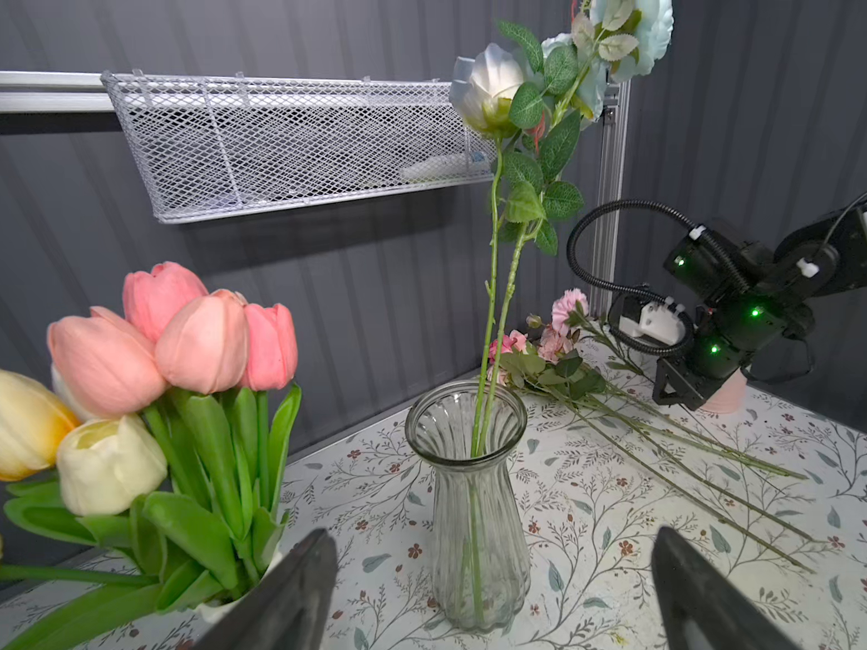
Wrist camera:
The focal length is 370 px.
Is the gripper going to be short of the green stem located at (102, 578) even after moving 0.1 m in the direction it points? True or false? False.
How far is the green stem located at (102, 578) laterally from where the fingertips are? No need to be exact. 0.18 m left.
